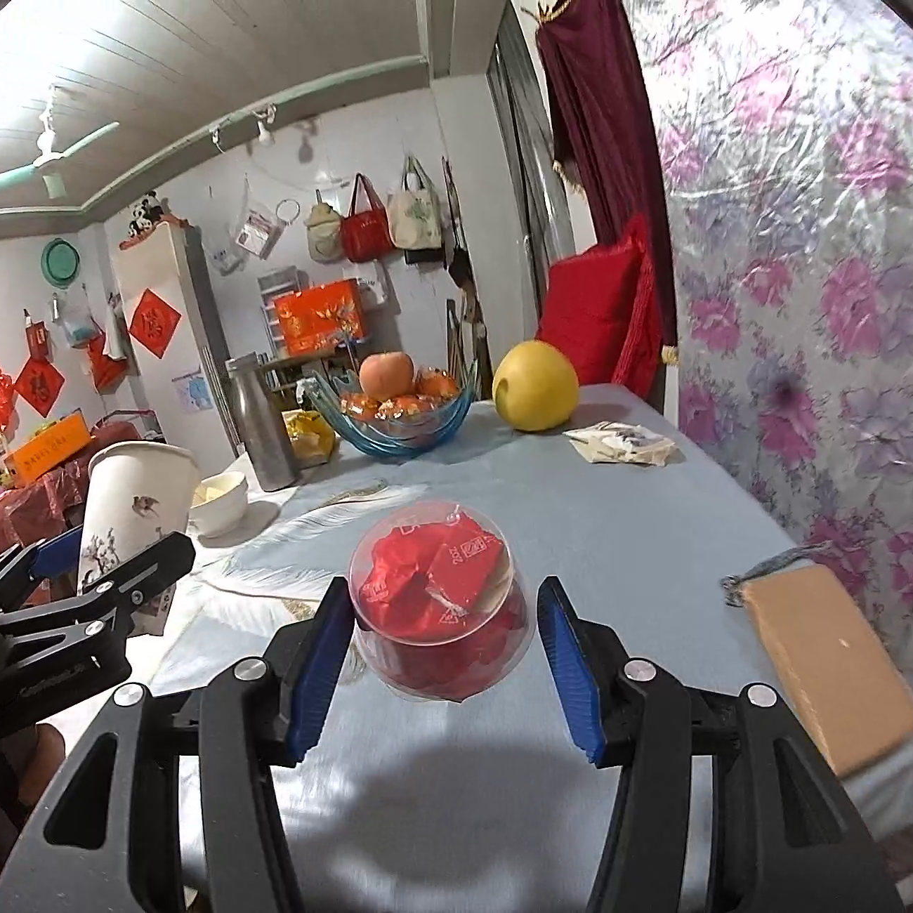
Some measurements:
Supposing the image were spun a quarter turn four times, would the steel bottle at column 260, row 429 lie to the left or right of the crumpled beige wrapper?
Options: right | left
left
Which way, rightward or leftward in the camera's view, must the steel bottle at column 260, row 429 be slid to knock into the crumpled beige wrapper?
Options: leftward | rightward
rightward
